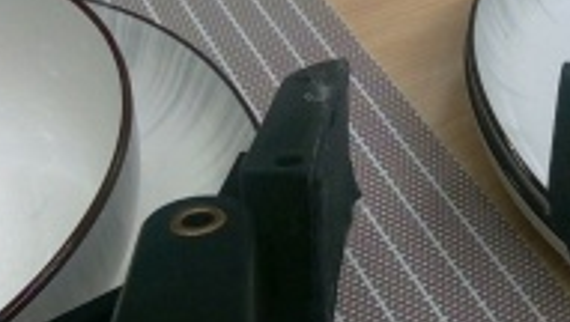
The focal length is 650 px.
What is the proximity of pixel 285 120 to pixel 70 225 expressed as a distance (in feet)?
0.370

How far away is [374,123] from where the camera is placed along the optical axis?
8.92 inches

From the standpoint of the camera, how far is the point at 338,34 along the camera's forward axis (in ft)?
0.827

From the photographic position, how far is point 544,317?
184 mm

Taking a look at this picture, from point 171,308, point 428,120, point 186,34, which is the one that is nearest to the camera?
point 171,308

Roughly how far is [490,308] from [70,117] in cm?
12.6

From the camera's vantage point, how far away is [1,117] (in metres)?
0.182

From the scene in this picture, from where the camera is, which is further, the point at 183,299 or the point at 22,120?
the point at 22,120

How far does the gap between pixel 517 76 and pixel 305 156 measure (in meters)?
0.161

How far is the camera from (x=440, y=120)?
0.746 feet

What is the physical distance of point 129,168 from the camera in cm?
13.5

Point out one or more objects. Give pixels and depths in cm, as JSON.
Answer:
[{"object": "small plate", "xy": [186, 108], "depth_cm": 20.6}]

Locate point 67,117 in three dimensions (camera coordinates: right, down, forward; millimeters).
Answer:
(-53, -11, 172)

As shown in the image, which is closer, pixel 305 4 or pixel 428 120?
pixel 428 120

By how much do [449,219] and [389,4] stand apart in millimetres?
103

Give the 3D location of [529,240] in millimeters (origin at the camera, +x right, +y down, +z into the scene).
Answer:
(78, 25, 199)

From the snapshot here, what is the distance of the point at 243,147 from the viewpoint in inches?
7.43

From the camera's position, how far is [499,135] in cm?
17.4
